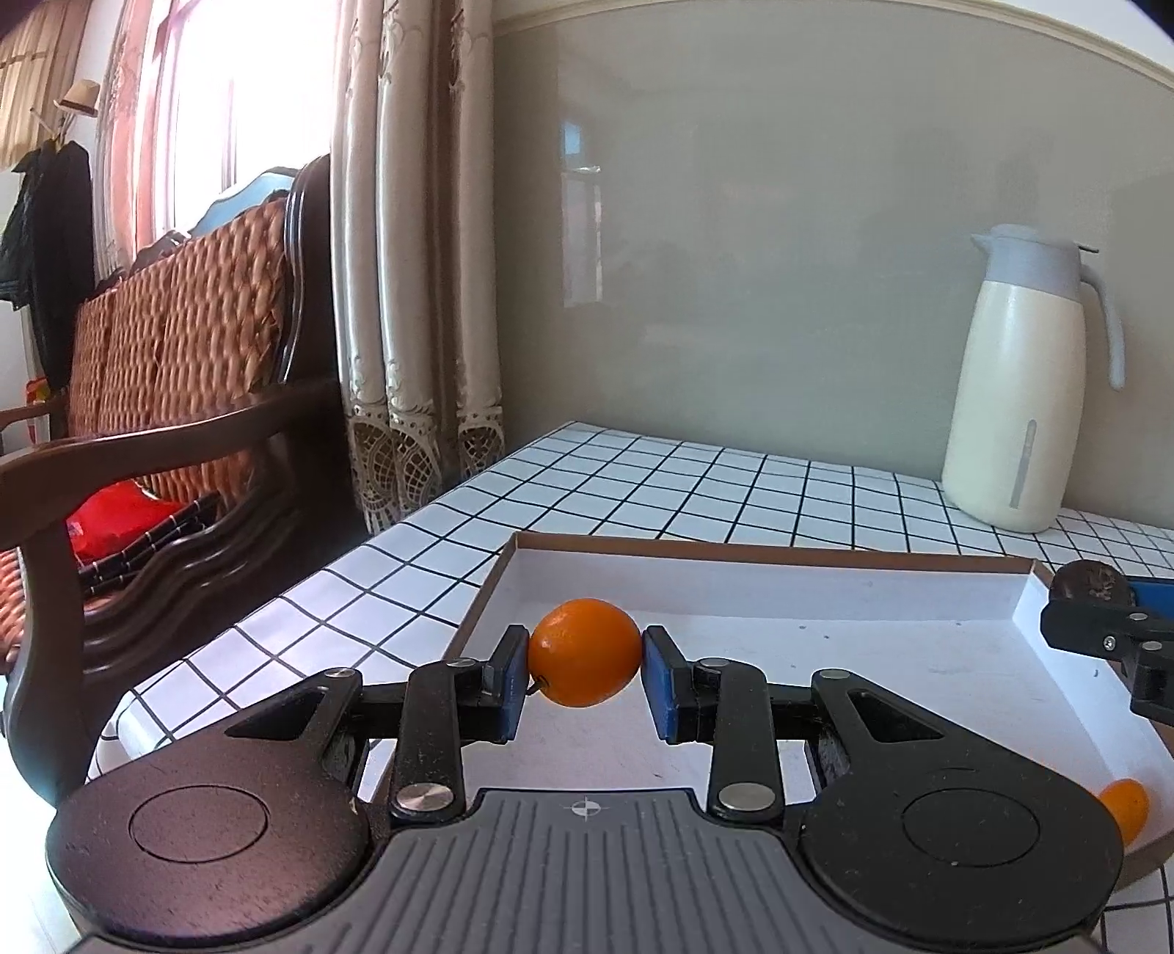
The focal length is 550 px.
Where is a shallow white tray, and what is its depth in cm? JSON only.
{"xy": [808, 580], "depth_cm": 28.6}
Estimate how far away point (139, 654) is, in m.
0.454
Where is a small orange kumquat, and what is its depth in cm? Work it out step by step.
Position in the image: (585, 652)
Edge pixels: (535, 681), (634, 622)
Size in the image = √((634 − 535)² + (681 − 622)²) = 115 px
True size ≈ 3.1 cm
Distance = focal length × true size / size in the image = 550 × 3.1 / 115 = 14.8 cm
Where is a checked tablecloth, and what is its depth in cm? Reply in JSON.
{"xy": [661, 485], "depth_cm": 49.0}
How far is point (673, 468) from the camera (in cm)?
52.7
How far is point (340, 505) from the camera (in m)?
0.712
